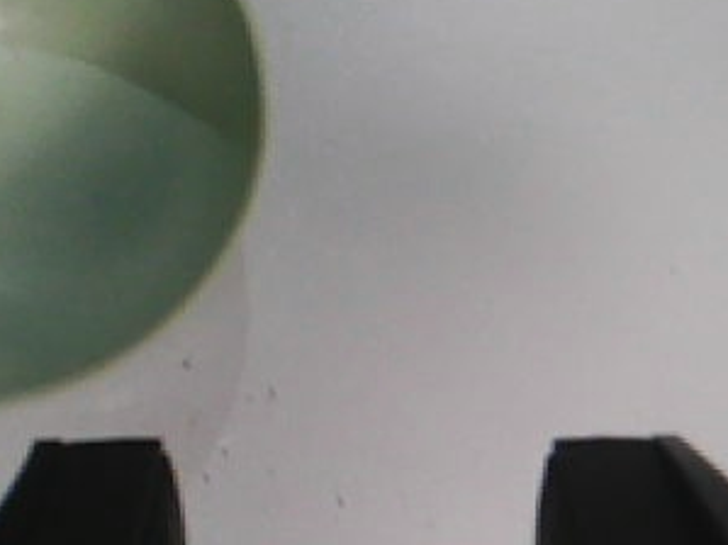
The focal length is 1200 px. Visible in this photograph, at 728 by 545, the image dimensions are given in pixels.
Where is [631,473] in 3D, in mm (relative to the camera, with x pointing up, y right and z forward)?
(-17, 23, 105)

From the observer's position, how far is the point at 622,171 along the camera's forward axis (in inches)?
13.01

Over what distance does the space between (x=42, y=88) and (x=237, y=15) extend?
0.074 meters

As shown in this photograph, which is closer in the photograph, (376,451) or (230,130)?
(230,130)

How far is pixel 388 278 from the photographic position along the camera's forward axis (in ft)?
1.057

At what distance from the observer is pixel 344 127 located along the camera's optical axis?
327 mm

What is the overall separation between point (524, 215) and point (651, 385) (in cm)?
5.6

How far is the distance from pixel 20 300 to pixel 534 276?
0.136m

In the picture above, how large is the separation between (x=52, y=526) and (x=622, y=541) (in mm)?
45

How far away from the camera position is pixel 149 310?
0.289m

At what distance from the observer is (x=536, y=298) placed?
0.324 meters

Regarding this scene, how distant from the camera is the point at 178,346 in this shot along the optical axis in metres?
0.316

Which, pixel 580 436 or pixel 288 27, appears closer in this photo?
pixel 580 436

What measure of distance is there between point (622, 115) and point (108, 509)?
0.260 meters

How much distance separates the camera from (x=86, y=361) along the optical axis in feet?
0.879

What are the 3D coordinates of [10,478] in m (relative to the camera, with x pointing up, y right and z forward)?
(-0.052, -0.090, 0.308)

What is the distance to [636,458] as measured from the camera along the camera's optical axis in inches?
4.22

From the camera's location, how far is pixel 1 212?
31.4 cm

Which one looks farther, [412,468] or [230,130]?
[412,468]

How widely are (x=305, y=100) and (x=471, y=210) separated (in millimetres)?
54

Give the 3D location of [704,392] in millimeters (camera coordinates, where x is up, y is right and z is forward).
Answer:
(-32, 90, 324)
